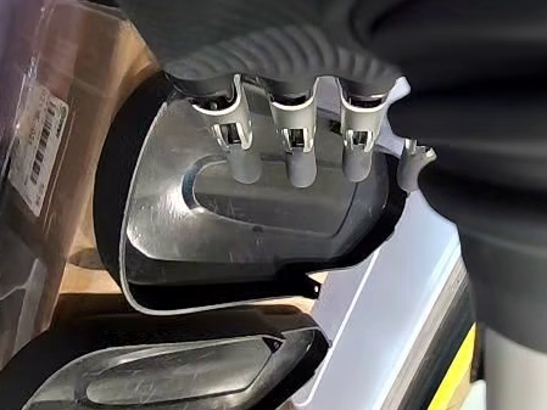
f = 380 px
Does pixel x=10, y=195 appear deeper in the image than pixel x=85, y=242? (yes/no)
Yes.

Which is further into the scene, pixel x=229, y=398 or pixel x=202, y=187? Tell me briefly.
pixel x=229, y=398

How far apart, point to point, are pixel x=10, y=195 and pixel x=85, y=242? Answer in a sentence.
It comes to 10.0 cm.

What's farther from the viewpoint: pixel x=243, y=157 or pixel x=155, y=214? Answer in a sentence.
Pixel x=155, y=214 is the more distant one.

how far away is pixel x=155, y=27 from the camera in this shot
Tell me briefly.
Maybe 9.0 cm.

How far is pixel x=155, y=214 from pixel x=229, y=398? Answer in a sentence.
I get 21.6 cm.

How far is pixel x=155, y=27 to pixel x=243, y=157? Tell me briefly.
About 8.0 cm.

